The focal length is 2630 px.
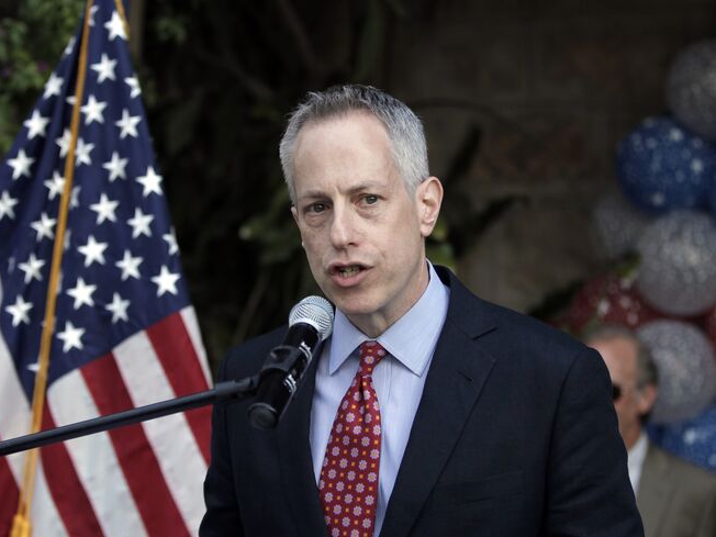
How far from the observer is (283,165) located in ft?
13.2

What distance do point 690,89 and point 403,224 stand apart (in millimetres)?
5017

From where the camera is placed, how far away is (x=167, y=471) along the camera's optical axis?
6232 millimetres

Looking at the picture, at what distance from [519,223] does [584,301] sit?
1534 mm

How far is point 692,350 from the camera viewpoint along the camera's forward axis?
8459 millimetres

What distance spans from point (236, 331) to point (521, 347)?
6.63 m

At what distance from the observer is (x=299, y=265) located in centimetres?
973

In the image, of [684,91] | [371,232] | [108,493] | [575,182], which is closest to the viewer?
[371,232]

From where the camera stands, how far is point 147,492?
6.23 metres

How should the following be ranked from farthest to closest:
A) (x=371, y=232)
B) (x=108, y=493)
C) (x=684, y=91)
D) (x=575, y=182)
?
(x=575, y=182)
(x=684, y=91)
(x=108, y=493)
(x=371, y=232)

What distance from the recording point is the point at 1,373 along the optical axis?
6.30 metres

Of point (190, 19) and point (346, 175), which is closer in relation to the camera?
point (346, 175)

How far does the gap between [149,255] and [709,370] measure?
274cm

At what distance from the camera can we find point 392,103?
12.6ft

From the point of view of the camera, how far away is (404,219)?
3.78 metres

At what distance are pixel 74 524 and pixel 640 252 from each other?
3.14 meters

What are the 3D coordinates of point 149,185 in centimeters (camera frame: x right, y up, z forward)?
(-50, 20, 637)

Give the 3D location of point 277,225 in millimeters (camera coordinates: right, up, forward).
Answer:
(-297, 158, 9678)

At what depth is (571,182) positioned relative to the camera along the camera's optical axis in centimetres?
1043

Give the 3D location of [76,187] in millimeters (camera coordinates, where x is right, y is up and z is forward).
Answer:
(-691, 199, 6438)

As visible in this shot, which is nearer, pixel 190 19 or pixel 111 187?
pixel 111 187

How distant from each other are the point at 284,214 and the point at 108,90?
3.28 meters
